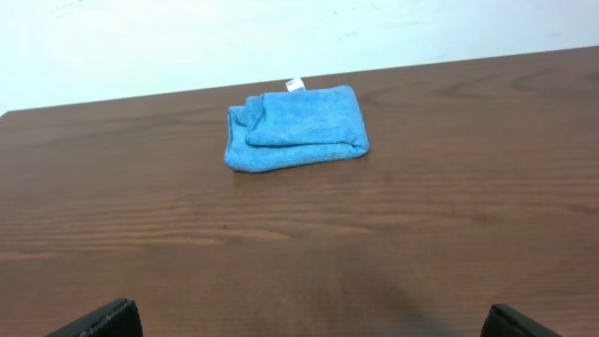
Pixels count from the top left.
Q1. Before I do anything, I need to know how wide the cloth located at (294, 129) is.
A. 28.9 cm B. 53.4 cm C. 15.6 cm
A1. C

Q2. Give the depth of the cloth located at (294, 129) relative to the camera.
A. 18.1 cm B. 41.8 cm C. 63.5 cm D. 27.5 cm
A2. B

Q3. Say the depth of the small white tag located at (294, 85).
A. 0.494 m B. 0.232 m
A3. A

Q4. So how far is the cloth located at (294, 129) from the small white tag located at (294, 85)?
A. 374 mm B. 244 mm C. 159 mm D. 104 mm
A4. D

